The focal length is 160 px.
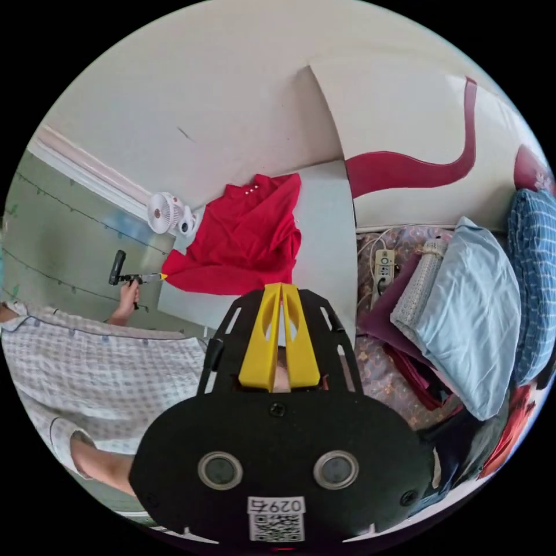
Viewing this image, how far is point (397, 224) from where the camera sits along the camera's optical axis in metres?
0.53

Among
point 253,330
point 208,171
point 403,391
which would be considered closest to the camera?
point 253,330

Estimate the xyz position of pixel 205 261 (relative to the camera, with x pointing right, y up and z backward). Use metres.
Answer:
(-0.286, 0.079, -0.586)

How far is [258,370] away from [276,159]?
25.23 inches

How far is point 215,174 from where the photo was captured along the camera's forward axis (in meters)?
0.57

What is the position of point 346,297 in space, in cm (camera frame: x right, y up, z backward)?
(14.4, -3.3, -34.0)

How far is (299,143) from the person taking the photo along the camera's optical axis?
41.7 centimetres

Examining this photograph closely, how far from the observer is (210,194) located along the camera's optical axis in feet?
2.25

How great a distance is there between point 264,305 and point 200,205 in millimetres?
906

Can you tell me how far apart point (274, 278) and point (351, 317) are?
209 mm

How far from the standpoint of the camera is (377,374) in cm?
44.1

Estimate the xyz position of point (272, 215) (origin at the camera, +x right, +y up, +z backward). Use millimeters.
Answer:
(-24, 211, -498)

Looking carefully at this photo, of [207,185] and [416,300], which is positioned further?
[207,185]

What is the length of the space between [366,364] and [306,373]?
55.4 centimetres

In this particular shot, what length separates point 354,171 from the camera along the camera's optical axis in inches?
14.96

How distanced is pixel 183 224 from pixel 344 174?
0.75m

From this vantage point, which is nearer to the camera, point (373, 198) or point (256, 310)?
point (256, 310)

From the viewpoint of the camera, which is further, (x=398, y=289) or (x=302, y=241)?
(x=302, y=241)

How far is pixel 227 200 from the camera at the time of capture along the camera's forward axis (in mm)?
636

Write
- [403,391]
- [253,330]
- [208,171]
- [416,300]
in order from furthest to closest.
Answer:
1. [208,171]
2. [403,391]
3. [416,300]
4. [253,330]

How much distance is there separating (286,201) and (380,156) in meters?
0.32

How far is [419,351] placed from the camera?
223 millimetres

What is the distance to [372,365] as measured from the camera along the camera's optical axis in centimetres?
45.8
